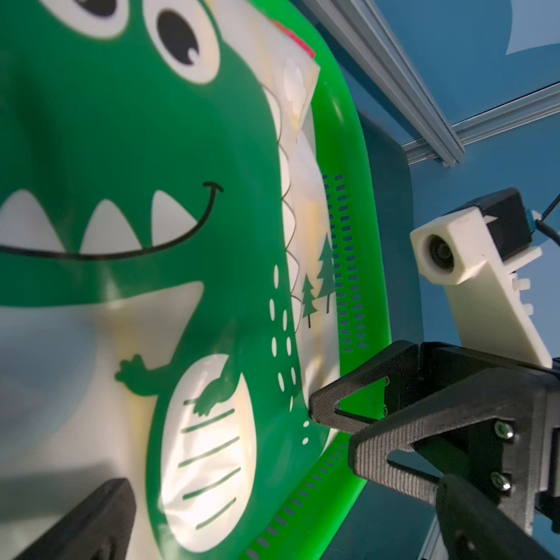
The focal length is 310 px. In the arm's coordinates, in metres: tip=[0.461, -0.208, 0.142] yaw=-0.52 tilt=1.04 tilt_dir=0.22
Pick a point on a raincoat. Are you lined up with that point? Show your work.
Raincoat: at (88, 145)
Spot straight below the gripper: (207, 441)
Offset right in the image ≈ -0.052 m
Offset up in the image ≈ 0.084 m
Image right, in the arm's axes = (cos(yaw), sin(yaw)) = (cos(-0.52), sin(-0.52)) = (0.868, -0.497)
Image up, in the arm's axes = (-sin(yaw), cos(yaw)) = (0.497, 0.868)
Move = offset right · image right + offset up · image up = -0.052 · (0.868, -0.497) + 0.084 · (0.497, 0.868) = (-0.003, 0.099) m
Target = tip + move = (0.461, -0.208) + (-0.003, 0.099) = (0.458, -0.109) m
Length of the move = √((-0.003)² + 0.099²) = 0.099 m
Lined up (within 0.02 m)? 0.099 ≥ 0.02, so no
